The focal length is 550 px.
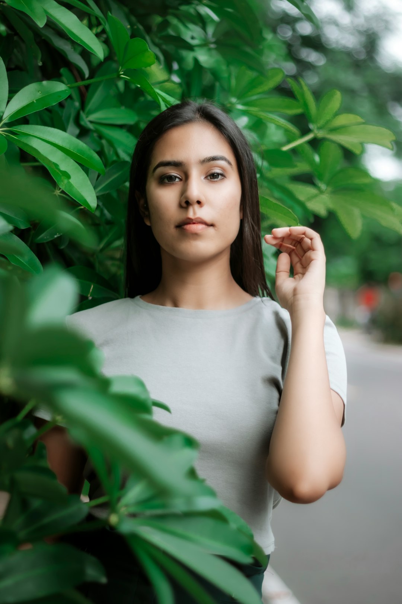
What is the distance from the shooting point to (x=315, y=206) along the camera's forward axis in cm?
127

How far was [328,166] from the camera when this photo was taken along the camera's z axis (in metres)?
1.19

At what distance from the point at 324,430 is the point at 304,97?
71 cm

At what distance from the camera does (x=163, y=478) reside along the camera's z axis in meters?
0.24

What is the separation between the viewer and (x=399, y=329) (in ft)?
38.3

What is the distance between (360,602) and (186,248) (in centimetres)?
216

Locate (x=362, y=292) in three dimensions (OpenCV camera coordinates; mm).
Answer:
(5604, -343, 19094)

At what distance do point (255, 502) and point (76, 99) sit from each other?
0.82 m

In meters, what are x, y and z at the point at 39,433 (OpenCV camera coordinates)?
(-0.13, 0.11, 0.46)

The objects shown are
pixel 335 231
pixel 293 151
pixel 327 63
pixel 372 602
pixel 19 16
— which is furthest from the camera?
pixel 335 231

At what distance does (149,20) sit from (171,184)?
476 mm

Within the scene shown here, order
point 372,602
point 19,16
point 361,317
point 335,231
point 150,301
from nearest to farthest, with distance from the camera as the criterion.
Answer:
point 19,16 → point 150,301 → point 372,602 → point 335,231 → point 361,317

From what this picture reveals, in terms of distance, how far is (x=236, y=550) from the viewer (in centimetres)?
43

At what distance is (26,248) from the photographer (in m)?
0.79

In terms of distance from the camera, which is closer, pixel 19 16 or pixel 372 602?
pixel 19 16

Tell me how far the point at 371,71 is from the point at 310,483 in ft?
32.0

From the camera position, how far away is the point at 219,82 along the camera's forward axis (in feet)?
4.57

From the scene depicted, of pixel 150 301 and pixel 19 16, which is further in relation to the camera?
pixel 150 301

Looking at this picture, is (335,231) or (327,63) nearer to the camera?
(327,63)

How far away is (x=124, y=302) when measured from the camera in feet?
3.68

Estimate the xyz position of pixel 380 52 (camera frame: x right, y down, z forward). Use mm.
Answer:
(3078, -4277, 9422)

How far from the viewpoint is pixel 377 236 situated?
18859 mm

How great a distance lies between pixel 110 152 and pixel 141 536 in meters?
1.01
